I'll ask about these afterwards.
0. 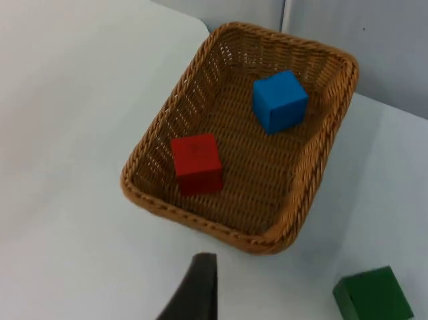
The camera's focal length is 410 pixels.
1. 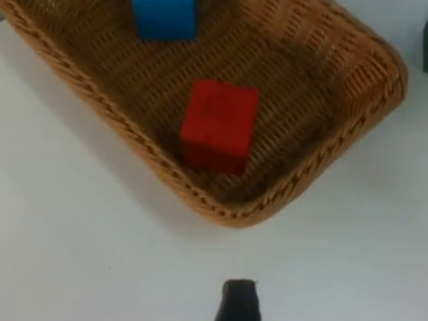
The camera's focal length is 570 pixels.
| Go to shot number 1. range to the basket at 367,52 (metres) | 0.429 |
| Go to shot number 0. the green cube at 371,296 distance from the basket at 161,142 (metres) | 0.269 |
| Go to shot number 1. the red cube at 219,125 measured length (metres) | 0.070 |
